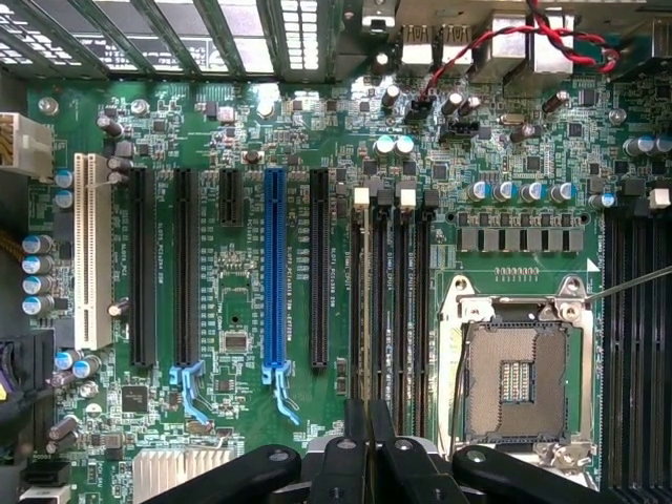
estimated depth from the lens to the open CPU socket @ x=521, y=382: 7.9 inches
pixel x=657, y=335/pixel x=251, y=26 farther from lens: pixel x=657, y=335
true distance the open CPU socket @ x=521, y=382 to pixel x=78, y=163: 8.9 inches
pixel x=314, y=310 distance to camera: 7.7 inches
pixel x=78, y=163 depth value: 7.0 inches
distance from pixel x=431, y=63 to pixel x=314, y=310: 4.8 inches
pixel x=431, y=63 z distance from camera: 7.2 inches
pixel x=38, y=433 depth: 7.3 inches
